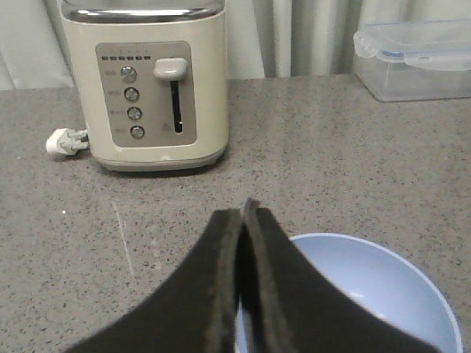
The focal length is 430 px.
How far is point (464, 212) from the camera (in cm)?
41.8
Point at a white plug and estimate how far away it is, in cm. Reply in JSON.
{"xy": [65, 142], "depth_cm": 48.9}
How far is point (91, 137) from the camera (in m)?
0.447
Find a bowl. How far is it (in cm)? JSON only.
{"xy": [369, 272], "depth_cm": 31.3}
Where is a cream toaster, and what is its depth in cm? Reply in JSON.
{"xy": [144, 23], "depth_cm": 37.4}
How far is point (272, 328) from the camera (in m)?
0.067
